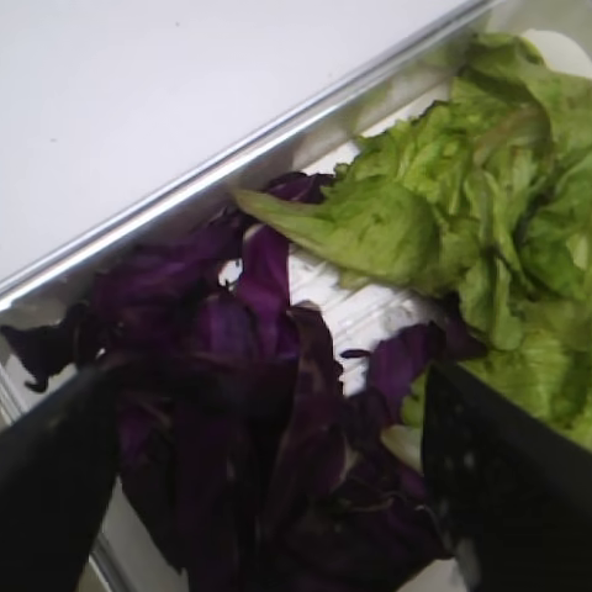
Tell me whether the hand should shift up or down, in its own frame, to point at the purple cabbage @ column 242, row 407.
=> down
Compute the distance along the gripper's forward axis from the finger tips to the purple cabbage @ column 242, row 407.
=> 32 millimetres
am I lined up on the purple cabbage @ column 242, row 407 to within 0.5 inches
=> no
